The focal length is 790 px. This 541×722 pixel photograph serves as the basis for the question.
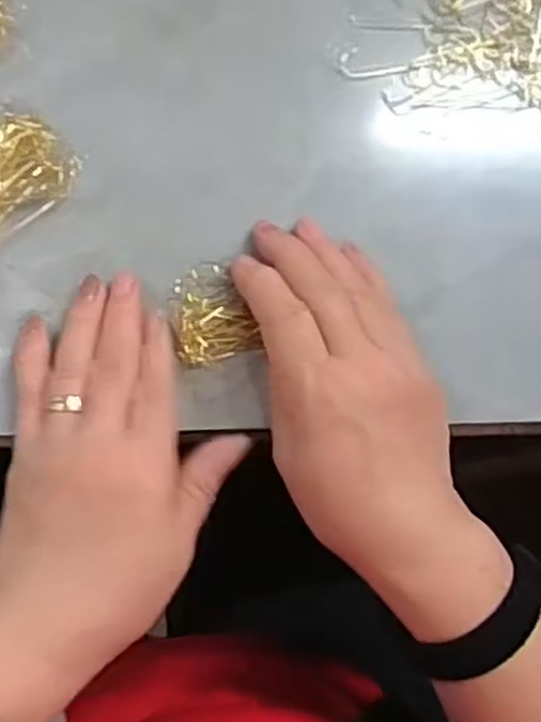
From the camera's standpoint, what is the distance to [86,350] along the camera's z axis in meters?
0.333

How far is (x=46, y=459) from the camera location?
312mm

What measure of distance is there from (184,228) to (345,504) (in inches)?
5.65

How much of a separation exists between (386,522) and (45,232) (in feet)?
0.637

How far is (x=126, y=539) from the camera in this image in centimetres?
30.0

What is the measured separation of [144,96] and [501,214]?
176 millimetres

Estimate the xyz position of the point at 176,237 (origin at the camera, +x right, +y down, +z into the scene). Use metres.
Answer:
(-0.042, -0.055, 0.363)

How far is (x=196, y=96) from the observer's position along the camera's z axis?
0.376 metres

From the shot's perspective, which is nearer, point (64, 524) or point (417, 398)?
point (64, 524)

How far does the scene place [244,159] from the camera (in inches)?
14.71

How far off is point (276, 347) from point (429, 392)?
6.8cm

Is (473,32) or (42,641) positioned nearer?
(42,641)

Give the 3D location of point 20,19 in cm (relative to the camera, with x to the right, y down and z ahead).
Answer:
(-11.3, -15.4, 37.0)

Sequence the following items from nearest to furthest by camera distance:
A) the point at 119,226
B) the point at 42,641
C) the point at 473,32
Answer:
1. the point at 42,641
2. the point at 119,226
3. the point at 473,32

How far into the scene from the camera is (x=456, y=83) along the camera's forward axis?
0.400 metres

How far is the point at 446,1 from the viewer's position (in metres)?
0.405

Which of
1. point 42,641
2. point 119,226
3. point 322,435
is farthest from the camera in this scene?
point 119,226

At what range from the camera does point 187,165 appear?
36.9 cm

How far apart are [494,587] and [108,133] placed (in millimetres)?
260

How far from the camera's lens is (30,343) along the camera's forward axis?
0.340 m

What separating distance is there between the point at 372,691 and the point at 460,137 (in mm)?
299

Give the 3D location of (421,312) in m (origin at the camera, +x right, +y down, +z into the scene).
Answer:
(0.070, -0.022, 0.377)

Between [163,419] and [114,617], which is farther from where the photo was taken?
[163,419]
